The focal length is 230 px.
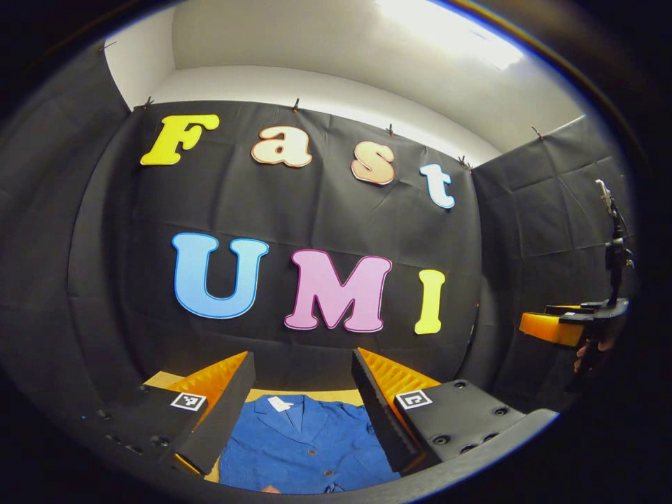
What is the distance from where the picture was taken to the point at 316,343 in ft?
2.392

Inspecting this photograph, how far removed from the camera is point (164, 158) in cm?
62.2

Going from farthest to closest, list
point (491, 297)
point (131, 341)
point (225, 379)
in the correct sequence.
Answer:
point (491, 297) → point (131, 341) → point (225, 379)

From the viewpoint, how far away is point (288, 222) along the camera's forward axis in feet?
2.431

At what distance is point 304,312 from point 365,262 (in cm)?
29.5

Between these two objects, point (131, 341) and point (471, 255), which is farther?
point (471, 255)

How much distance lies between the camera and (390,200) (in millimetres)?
862

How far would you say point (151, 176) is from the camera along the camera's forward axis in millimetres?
603

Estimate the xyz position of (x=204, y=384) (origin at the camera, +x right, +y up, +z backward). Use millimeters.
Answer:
(-62, -76, -79)

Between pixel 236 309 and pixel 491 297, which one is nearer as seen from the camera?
pixel 236 309

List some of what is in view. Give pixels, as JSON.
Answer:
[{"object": "blue buttoned garment", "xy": [301, 441]}]

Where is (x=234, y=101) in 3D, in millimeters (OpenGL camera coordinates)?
(-423, 797, -723)

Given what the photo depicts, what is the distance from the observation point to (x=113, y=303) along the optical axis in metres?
0.514

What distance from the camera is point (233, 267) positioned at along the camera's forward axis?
67.5cm

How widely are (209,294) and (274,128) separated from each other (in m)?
0.769

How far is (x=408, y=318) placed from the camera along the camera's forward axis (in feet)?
2.734

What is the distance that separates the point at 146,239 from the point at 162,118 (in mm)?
677

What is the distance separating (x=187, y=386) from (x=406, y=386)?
10.9 cm
